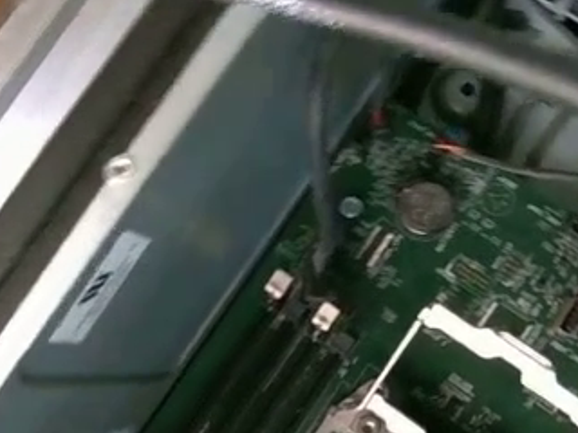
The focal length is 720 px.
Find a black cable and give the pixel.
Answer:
(297, 9)

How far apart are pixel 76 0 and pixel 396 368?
21.3cm

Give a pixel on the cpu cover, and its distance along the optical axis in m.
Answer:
(531, 367), 0.202 m

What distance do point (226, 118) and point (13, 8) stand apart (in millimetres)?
204

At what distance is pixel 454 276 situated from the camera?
263 millimetres

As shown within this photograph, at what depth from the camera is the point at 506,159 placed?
287 millimetres

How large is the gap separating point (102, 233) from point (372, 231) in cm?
15.9

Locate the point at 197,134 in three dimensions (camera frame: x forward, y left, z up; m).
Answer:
(0.163, 0.020, 0.018)

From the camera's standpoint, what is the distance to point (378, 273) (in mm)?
267

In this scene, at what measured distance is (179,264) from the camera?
20.4 centimetres

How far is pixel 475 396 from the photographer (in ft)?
0.83

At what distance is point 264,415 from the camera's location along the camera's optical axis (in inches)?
10.17

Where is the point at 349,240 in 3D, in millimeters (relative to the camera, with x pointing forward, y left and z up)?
(272, -23, -10)

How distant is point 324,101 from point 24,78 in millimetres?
188

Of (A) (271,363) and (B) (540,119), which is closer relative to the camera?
(A) (271,363)

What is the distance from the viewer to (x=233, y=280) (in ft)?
0.87

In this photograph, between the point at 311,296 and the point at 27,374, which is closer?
the point at 27,374

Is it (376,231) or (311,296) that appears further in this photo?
(376,231)

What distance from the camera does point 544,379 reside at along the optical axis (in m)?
0.20
